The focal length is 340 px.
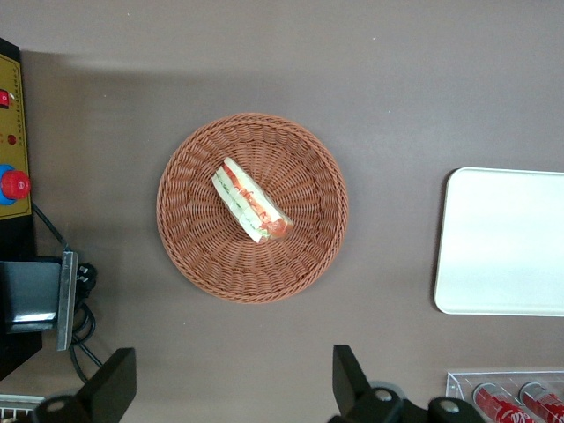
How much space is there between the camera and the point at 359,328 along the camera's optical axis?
2.039 feet

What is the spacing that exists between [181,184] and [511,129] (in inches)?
22.48

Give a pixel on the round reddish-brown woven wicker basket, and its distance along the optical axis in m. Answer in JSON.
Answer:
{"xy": [190, 256], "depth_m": 0.547}

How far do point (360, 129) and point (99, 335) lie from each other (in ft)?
1.881

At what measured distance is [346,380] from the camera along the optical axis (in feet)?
0.397

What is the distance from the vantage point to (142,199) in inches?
22.30

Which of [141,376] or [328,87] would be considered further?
[141,376]

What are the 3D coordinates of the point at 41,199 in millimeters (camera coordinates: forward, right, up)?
(556, -398, 27)

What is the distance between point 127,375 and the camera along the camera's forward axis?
13.4cm

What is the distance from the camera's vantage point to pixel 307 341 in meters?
0.618

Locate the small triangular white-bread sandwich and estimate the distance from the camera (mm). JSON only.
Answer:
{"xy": [252, 201], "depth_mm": 472}

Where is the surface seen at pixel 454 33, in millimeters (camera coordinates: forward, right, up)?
(568, 284, 304)

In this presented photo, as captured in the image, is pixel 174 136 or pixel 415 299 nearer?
pixel 174 136

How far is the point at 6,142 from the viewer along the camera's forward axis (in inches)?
19.30

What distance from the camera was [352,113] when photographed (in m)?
0.572

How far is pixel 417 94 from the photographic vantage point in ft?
1.889

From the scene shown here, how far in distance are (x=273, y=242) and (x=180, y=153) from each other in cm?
20.7

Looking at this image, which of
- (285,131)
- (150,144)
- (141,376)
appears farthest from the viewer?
(141,376)

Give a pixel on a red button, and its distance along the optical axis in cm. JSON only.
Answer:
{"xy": [11, 138], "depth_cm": 50.1}

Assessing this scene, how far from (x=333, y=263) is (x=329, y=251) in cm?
6.6
